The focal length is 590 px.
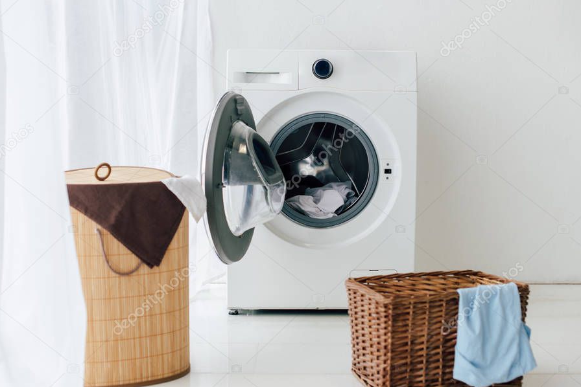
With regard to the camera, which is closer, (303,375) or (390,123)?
(303,375)

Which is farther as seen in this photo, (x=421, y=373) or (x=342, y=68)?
(x=342, y=68)

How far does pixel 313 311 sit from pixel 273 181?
780 mm

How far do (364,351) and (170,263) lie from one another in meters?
0.55

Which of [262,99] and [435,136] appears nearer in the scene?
[262,99]

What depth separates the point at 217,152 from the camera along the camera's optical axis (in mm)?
1471

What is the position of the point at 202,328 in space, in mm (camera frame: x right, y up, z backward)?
(-310, -477, -2073)

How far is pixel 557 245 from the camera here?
110 inches

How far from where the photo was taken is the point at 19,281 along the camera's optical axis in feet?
2.95

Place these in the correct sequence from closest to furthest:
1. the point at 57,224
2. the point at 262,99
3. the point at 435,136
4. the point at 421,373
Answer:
the point at 57,224 → the point at 421,373 → the point at 262,99 → the point at 435,136

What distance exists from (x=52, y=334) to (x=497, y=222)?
7.46ft

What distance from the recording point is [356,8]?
8.81ft

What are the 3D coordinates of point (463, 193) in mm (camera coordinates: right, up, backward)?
(806, 1, -2758)

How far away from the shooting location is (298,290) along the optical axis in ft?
7.11

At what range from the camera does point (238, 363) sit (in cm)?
171

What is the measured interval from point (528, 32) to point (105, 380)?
2342 mm

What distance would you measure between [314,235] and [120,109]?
31.7 inches

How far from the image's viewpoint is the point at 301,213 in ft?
7.07

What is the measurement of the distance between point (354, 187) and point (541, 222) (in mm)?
1104

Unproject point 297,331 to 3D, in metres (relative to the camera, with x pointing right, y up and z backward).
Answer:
(0.02, -0.48, -2.03)

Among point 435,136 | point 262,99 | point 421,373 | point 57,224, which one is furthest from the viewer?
point 435,136

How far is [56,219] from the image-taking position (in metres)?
0.95

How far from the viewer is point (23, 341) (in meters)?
0.90
